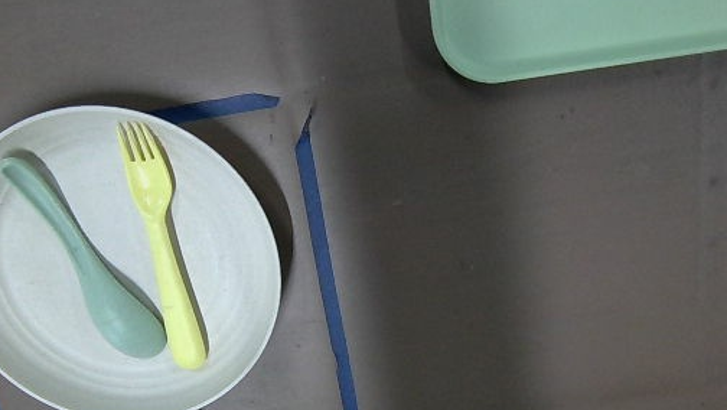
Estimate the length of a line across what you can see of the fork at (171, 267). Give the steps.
True size ≈ 16.0 cm
Edges: (135, 124), (196, 367)
Apparent size = sqrt((196 - 135)^2 + (367 - 124)^2) = 251 px
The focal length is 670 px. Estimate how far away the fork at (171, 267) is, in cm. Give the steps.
Distance from the camera = focal length * true size / apparent size = 670 * 16.0 / 251 = 42.7 cm
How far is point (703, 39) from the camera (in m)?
0.390
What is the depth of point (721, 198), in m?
0.421
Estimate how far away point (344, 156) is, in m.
0.411
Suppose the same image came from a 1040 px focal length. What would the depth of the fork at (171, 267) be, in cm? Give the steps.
Distance from the camera = focal length * true size / apparent size = 1040 * 16.0 / 251 = 66.3 cm
